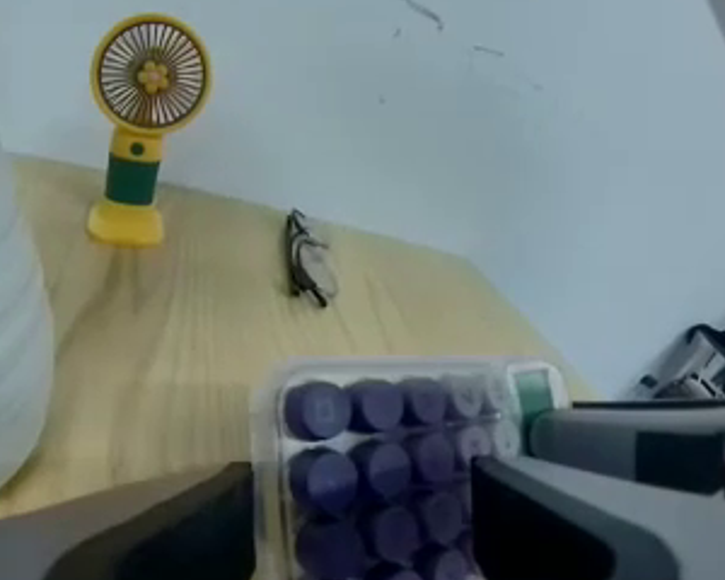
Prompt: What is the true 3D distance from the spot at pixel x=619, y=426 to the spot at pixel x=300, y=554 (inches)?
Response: I get 4in.

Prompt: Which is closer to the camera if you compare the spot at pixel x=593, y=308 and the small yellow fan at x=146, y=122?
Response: The small yellow fan at x=146, y=122 is in front.

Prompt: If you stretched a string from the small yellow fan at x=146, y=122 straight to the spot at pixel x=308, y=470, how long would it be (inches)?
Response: Close to 9in.

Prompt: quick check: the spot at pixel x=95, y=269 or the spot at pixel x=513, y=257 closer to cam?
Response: It looks like the spot at pixel x=95, y=269 is nearer.

